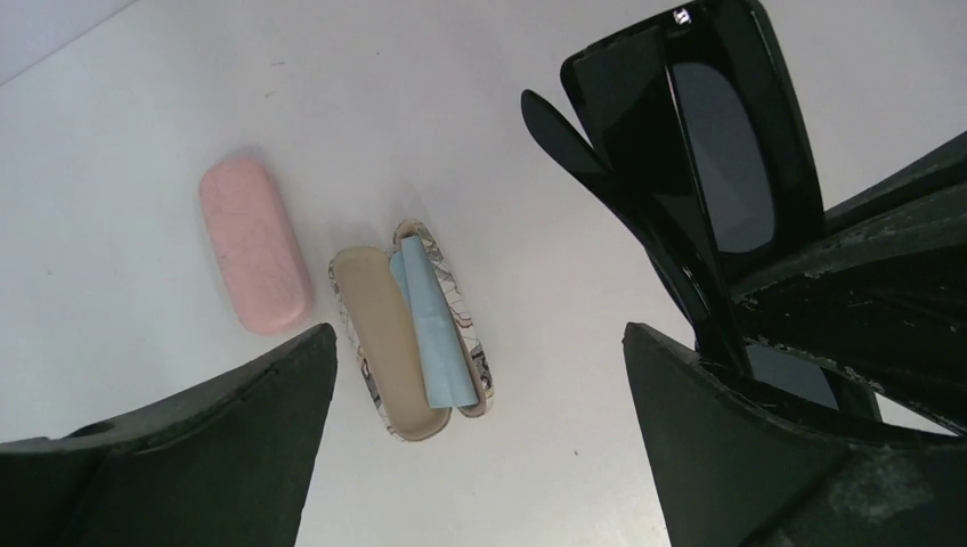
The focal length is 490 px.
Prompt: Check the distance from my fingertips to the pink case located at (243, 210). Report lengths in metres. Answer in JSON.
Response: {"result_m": 0.334}

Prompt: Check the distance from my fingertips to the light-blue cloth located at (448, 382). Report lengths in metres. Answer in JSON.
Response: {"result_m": 0.240}

